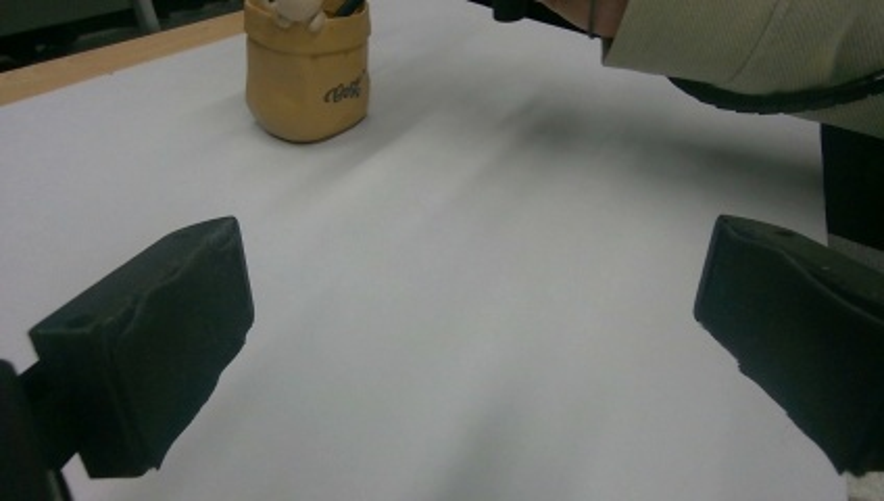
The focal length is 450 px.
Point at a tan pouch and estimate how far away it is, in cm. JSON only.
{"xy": [307, 84], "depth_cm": 27.6}
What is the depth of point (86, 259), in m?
0.217
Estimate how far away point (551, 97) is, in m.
0.407
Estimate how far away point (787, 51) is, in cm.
25.1
